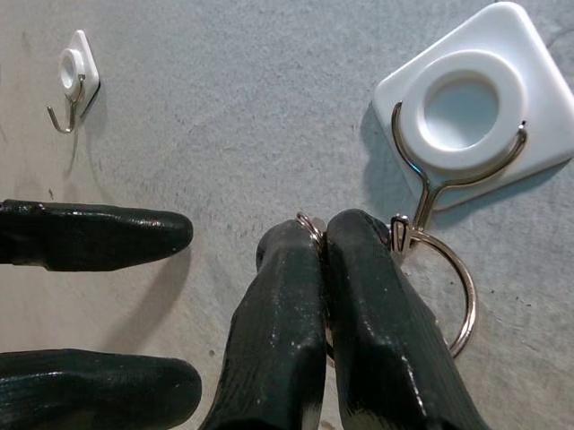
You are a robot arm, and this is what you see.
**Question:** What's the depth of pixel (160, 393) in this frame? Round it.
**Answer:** approximately 0.11 metres

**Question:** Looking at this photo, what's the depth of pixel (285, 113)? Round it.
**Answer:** approximately 0.14 metres

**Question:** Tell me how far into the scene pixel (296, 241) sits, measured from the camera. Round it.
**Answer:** approximately 0.09 metres

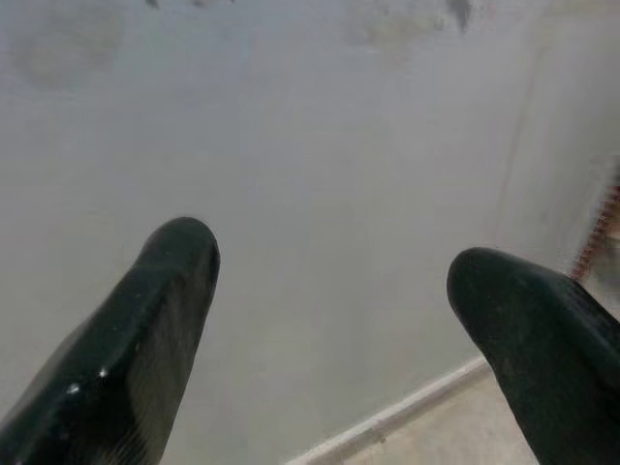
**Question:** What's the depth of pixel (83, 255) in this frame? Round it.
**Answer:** approximately 0.35 metres

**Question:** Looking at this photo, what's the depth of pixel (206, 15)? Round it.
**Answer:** approximately 0.30 metres

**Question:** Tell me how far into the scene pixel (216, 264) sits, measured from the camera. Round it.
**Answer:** approximately 0.10 metres

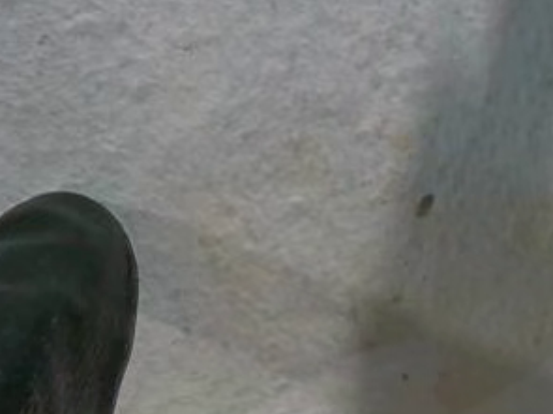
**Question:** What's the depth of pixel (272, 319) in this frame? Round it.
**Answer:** approximately 0.13 metres

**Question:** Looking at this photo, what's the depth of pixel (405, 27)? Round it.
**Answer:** approximately 0.11 metres

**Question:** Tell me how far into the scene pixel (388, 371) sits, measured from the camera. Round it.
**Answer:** approximately 0.14 metres

